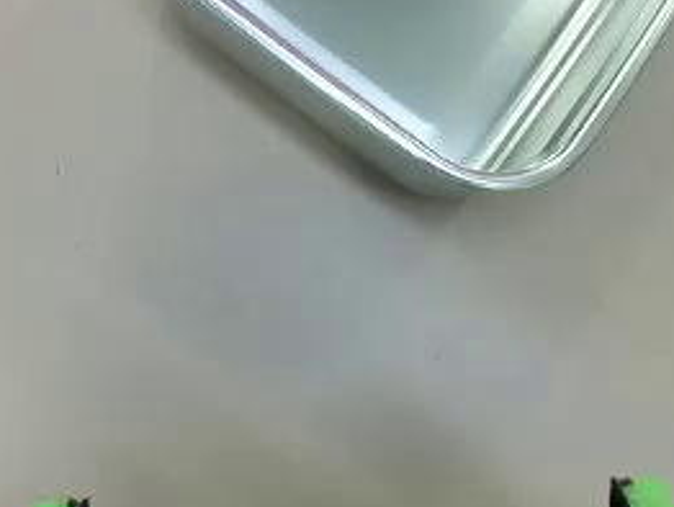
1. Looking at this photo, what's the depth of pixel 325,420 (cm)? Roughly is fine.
Around 25 cm.
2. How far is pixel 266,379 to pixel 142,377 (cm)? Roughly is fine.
Looks like 3 cm.
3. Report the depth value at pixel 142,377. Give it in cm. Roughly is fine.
Roughly 24 cm from the viewpoint.
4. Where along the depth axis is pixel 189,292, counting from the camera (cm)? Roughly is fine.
Maybe 25 cm.
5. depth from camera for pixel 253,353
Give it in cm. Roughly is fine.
About 25 cm from the camera.
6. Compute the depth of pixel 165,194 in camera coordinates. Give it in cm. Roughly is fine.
The depth is 25 cm.
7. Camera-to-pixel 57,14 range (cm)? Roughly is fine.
It's roughly 25 cm from the lens.
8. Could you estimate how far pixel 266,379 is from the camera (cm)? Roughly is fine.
It's about 25 cm away.
